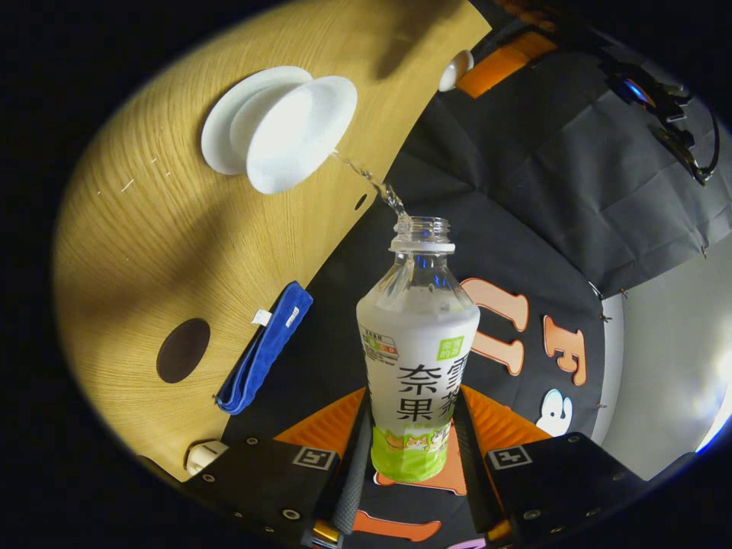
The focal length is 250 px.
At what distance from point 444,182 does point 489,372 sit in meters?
0.699

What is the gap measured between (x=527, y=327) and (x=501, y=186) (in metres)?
0.588

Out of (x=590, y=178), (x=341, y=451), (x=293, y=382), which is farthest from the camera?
(x=590, y=178)

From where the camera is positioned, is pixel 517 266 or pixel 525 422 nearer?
pixel 525 422

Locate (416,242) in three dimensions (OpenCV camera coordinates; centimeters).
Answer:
(2.0, -1.4, 9.5)

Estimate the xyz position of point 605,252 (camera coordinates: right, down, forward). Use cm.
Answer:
(108.2, -13.0, 72.0)

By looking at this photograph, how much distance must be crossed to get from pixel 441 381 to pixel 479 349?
57.7cm

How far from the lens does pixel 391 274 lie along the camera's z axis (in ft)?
0.336

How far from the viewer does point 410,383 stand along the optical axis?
0.090m

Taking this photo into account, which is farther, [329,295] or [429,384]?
[329,295]

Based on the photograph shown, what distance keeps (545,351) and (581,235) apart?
593 millimetres

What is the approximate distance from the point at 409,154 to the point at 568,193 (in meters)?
0.657

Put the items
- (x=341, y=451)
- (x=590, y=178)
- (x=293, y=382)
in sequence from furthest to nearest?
(x=590, y=178)
(x=293, y=382)
(x=341, y=451)

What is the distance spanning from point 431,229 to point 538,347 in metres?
0.795

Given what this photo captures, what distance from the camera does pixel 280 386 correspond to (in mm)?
463

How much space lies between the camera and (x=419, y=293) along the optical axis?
3.59 inches

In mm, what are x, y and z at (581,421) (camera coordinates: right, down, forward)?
(825, 685, 512)

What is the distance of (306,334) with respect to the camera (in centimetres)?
54.0

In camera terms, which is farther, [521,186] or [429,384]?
[521,186]

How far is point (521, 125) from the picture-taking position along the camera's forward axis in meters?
0.611

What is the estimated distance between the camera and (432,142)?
767 mm

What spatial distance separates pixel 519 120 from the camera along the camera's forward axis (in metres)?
0.599

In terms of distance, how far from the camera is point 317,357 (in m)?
0.512
